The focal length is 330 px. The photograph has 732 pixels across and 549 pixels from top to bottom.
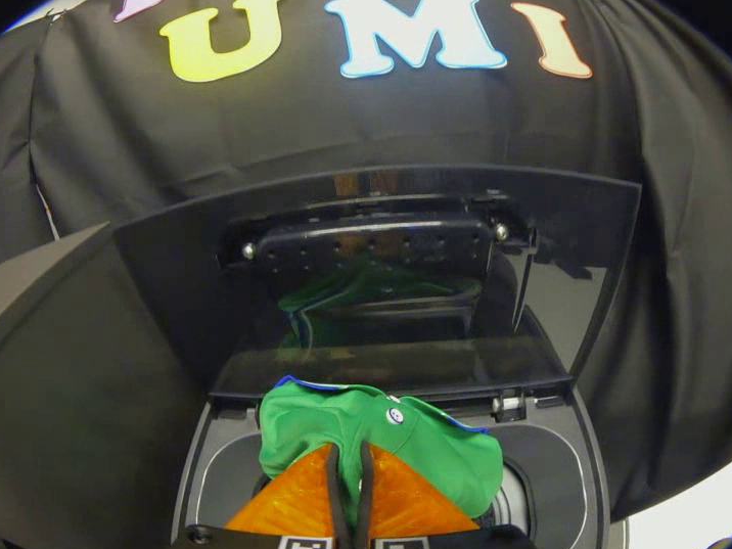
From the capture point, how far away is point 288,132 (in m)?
0.669

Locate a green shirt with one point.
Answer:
[399, 440]

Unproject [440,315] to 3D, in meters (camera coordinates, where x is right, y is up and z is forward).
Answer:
(0.049, -0.030, 0.217)

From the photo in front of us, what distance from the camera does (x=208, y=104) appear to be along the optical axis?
2.069 ft

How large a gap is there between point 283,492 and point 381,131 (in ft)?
2.371

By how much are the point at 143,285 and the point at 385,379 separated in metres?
0.212

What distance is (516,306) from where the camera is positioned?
210 mm

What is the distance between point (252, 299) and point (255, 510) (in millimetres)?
167

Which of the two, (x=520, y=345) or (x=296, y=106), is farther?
(x=296, y=106)

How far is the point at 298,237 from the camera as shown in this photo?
18.2cm

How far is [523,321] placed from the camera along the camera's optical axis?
218 millimetres

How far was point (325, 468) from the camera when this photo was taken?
100mm

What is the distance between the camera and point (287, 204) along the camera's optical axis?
7.14 inches

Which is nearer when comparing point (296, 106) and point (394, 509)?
point (394, 509)

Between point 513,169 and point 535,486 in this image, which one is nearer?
point 513,169

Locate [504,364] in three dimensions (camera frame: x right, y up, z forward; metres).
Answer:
(0.111, -0.079, 0.241)

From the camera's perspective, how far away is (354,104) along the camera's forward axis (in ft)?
2.085

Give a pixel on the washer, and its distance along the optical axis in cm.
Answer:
(564,506), 16.1 cm

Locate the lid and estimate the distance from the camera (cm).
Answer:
[583, 272], 19.4 cm

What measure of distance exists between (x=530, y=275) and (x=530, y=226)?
0.039m
